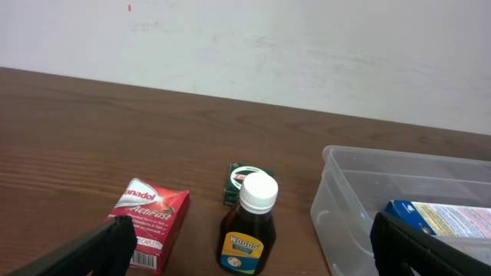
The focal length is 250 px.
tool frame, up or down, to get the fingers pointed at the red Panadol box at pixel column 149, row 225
Down
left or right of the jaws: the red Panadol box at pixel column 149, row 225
left
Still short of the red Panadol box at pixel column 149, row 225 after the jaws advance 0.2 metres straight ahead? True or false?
False
